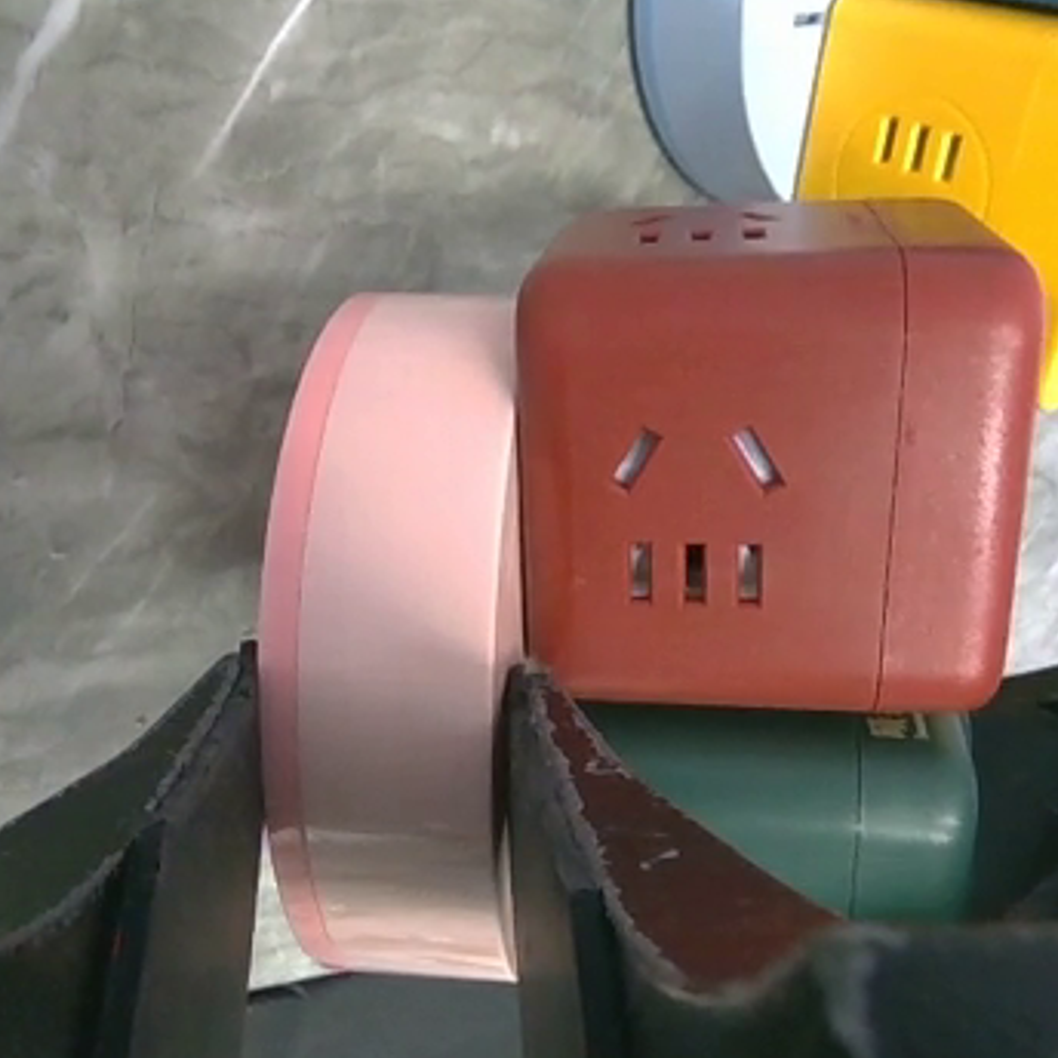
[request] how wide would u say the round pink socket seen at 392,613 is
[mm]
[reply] The round pink socket seen at 392,613 measures 31 mm across.
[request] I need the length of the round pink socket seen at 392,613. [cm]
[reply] Judging from the image, the round pink socket seen at 392,613 is about 8.8 cm long.
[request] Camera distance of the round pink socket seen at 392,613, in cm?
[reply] The distance between the lens and the round pink socket seen at 392,613 is 14.0 cm.
